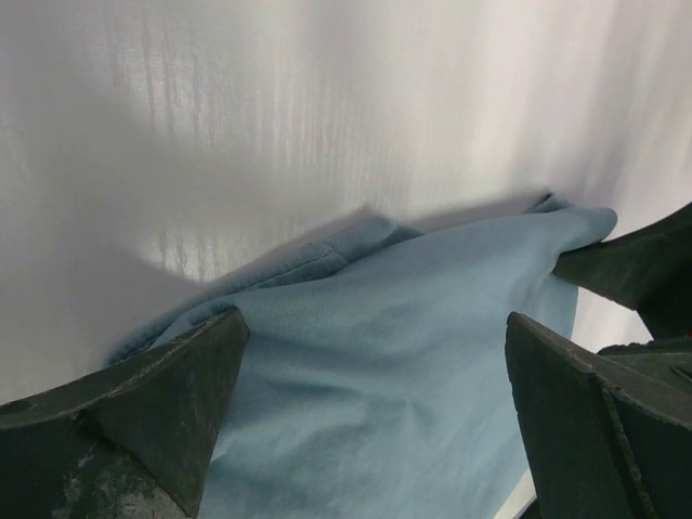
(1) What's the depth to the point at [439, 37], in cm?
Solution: 16.6
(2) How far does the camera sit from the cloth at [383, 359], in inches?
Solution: 7.7
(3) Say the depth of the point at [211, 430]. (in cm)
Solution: 12.6
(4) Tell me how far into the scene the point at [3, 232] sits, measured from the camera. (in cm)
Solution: 10.6
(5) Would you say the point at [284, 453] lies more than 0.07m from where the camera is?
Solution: yes
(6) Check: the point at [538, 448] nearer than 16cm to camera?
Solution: yes
